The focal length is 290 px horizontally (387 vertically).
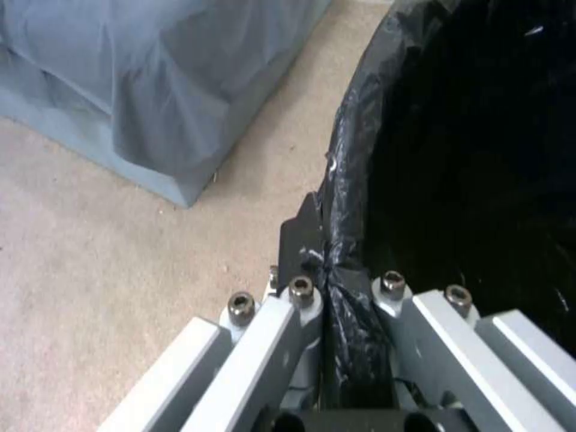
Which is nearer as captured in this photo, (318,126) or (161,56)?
(161,56)

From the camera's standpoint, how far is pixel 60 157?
764 millimetres

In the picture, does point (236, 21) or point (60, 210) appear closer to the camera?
point (236, 21)

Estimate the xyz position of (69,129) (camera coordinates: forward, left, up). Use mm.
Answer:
(658, 494, 152)

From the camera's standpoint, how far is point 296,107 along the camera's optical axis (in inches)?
28.41

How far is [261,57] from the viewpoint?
1.939ft

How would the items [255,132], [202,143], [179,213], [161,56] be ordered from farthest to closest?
[255,132]
[179,213]
[202,143]
[161,56]

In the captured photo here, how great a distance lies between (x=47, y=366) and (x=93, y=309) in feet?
0.29

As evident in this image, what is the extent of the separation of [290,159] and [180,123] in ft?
0.83

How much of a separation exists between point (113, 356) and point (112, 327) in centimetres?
4.1

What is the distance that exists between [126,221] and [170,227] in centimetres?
10.8

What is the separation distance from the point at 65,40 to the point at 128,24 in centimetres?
12.4

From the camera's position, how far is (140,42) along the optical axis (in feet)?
1.27

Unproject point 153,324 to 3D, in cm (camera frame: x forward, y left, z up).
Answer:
(49.2, 22.5, -13.3)

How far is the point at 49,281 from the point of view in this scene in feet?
1.87

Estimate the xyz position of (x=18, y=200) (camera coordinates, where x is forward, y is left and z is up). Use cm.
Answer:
(70.8, 65.3, 3.3)

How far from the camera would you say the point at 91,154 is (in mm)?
683

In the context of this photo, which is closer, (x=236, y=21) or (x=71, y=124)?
(x=236, y=21)

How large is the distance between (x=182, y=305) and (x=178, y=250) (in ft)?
0.30

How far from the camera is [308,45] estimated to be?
851mm

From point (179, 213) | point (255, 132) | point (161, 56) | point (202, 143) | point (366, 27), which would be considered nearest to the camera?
point (161, 56)

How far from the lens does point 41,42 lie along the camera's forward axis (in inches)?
17.95

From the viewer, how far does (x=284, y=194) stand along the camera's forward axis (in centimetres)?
59.0
